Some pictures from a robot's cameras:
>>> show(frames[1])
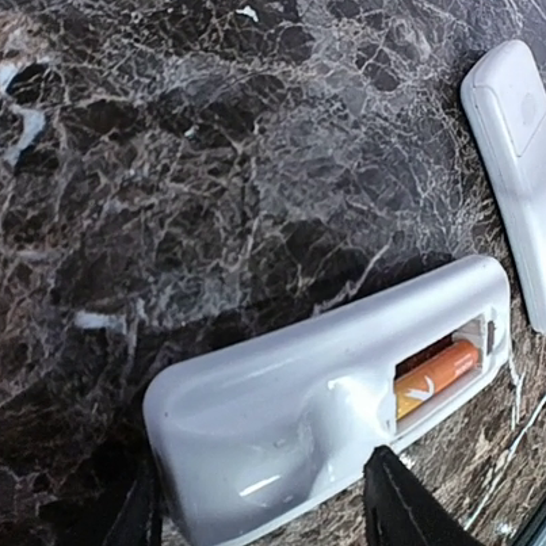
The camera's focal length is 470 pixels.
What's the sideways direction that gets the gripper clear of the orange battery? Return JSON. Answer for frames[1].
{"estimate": "left"}
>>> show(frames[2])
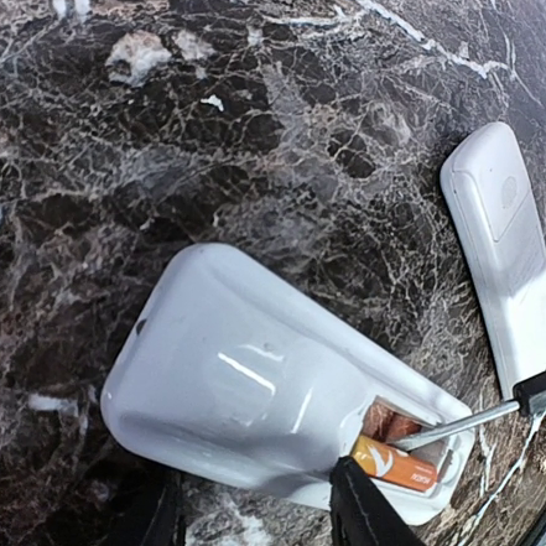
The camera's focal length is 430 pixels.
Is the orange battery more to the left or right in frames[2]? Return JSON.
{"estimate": "right"}
